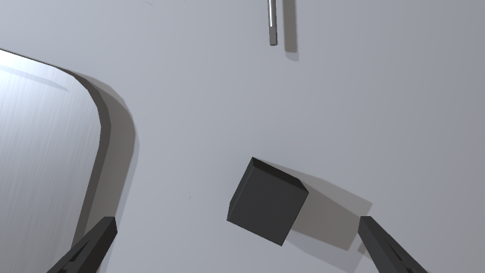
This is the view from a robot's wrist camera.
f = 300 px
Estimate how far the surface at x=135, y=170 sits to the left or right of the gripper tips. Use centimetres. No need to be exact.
7cm to the left
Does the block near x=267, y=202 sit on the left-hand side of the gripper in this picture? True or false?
False
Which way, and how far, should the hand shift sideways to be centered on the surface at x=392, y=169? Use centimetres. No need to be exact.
10cm to the right
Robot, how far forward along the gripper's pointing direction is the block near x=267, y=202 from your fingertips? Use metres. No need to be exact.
About 0.05m
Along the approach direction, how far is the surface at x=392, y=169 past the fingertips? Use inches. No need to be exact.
About 3in
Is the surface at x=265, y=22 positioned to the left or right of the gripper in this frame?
Right
